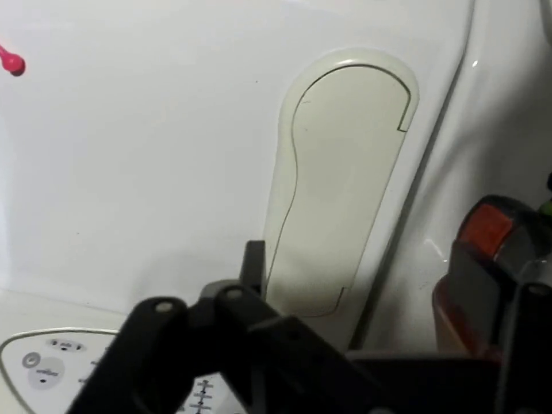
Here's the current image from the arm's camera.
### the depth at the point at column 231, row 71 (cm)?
43.4

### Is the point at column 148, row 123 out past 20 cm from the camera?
Yes

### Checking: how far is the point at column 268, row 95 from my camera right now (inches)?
17.4

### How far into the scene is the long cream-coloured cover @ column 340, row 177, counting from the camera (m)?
0.465

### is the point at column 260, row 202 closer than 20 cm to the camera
No

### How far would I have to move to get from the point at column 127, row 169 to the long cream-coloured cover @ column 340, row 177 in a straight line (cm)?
23.9

